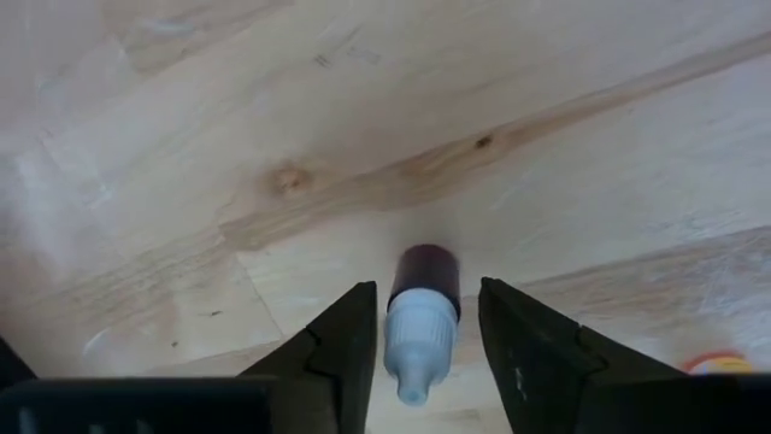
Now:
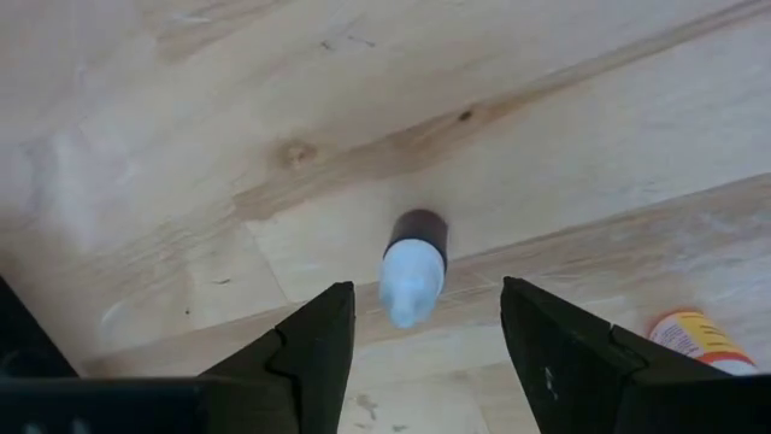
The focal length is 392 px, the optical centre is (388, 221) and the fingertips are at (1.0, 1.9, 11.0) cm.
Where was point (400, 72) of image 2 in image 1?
[407, 93]
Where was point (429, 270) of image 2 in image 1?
[441, 328]
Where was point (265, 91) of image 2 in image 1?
[253, 110]
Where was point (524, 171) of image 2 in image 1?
[548, 205]
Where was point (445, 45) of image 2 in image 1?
[459, 62]
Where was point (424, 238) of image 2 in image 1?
[434, 286]
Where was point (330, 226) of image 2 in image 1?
[329, 259]
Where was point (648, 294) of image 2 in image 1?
[684, 337]
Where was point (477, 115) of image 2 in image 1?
[496, 141]
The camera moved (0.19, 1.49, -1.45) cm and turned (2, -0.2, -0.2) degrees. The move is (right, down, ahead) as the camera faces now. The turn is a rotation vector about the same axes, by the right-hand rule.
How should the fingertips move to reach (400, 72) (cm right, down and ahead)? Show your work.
Match in image 1: (407, 93)
Lens distortion: small
Corrected for the turn = (407, 93) rotated by (-2, 0.2, 0.2) degrees = (409, 108)
Shift in y = 108 − 72 = 36 px
Pixels from centre = 108 − 221 = -113 px
Depth = (focal length × move down − pixels from centre × move ahead) ÷ shift = (392 × 1.49 − (-113) × (-1.45)) ÷ 36 = (584.08 − 163.85) ÷ 36 = 420.23 ÷ 36 = 11.7 cm
Right of the camera = (x − centre x) × depth ÷ focal length = (400 − 388) × 11.7 ÷ 392 = 0.4 cm
Down from the camera = (y − centre y) × depth ÷ focal length = (72 − 221) × 11.7 ÷ 392 = -4.4 cm
Offset = (right, down, depth) − fingertips = (0.4, -4.4, 11.7) − (1.0, 1.9, 11.0) = (-0.6, -6.3, 0.7) cm
Between the fingers? no
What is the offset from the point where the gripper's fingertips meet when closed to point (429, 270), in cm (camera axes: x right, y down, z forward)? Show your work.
Match in image 1: (441, 328)
Lens distortion: small
Corrected for the turn = (441, 328) rotated by (-2, 0.2, 0.2) degrees = (443, 343)
Shift in y = 343 − 270 = 73 px
Pixels from centre = 343 − 221 = 122 px
Depth = (focal length × move down − pixels from centre × move ahead) ÷ shift = (392 × 1.49 − 122 × (-1.45)) ÷ 73 = (584.08 − (-176.9)) ÷ 73 = 760.98 ÷ 73 = 10.4 cm
Right of the camera = (x − centre x) × depth ÷ focal length = (429 − 388) × 10.4 ÷ 392 = 1.1 cm
Down from the camera = (y − centre y) × depth ÷ focal length = (270 − 221) × 10.4 ÷ 392 = 1.3 cm
Offset = (right, down, depth) − fingertips = (1.1, 1.3, 10.4) − (1.0, 1.9, 11.0) = (0.1, -0.6, -0.6) cm
Between the fingers? yes
